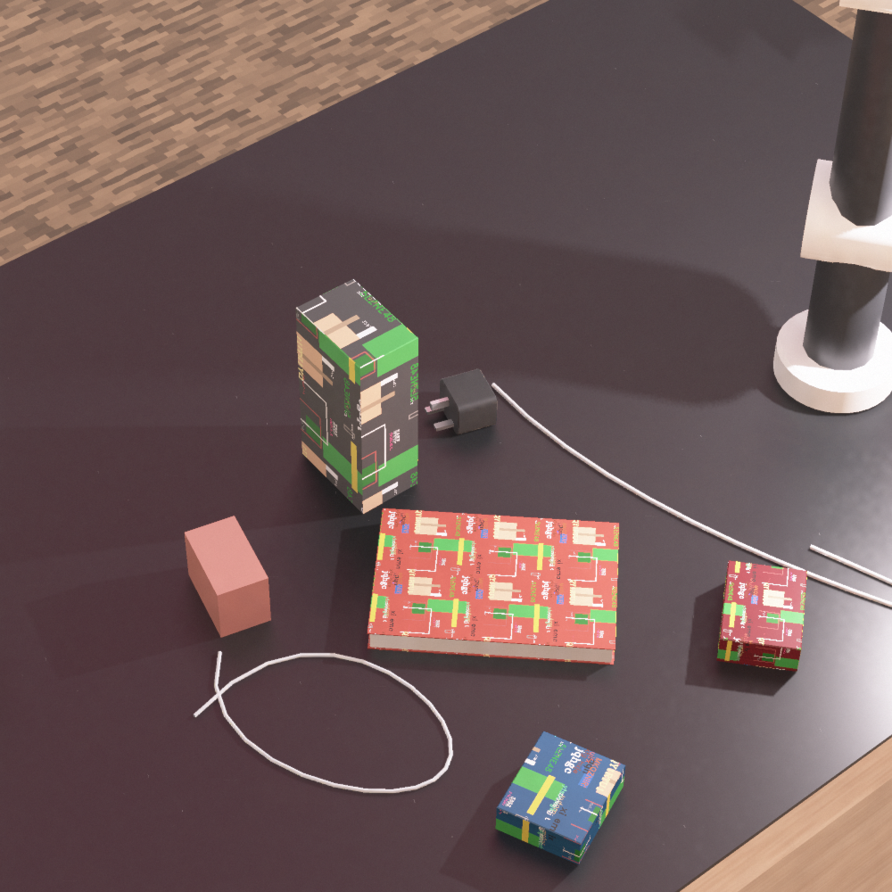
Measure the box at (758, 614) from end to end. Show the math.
Real size ~ 6.7 cm
Opposite edges: (722, 610), (802, 621)
Apparent size = sqrt((802 - 722)**2 + (621 - 610)**2) = 81 px
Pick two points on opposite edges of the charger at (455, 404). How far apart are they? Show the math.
Real size ~ 6.6 cm
Opposite edges: (426, 413), (493, 394)
Apparent size = sqrt((493 - 426)**2 + (413 - 394)**2) = 70 px
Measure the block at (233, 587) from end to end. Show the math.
Real size ~ 9.3 cm
Opposite edges: (203, 526), (253, 626)
Apparent size = sqrt((253 - 203)**2 + (626 - 526)**2) = 112 px
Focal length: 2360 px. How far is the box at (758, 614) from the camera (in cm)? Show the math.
Distance from the camera = focal length * real size / apparent size = 2360 * 6.7 / 81 = 195.2 cm
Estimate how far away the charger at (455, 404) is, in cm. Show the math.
Distance from the camera = focal length * real size / apparent size = 2360 * 6.6 / 70 = 222.5 cm
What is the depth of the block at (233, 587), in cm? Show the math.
Distance from the camera = focal length * real size / apparent size = 2360 * 9.3 / 112 = 196.0 cm
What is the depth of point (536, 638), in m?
1.945
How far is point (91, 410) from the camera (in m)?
2.148
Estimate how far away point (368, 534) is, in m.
2.048
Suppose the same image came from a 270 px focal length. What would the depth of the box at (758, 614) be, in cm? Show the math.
Distance from the camera = focal length * real size / apparent size = 270 * 6.7 / 81 = 22.3 cm
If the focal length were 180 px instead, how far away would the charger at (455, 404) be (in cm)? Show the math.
Distance from the camera = focal length * real size / apparent size = 180 * 6.6 / 70 = 17.0 cm
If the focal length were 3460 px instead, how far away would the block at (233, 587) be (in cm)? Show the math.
Distance from the camera = focal length * real size / apparent size = 3460 * 9.3 / 112 = 287.3 cm
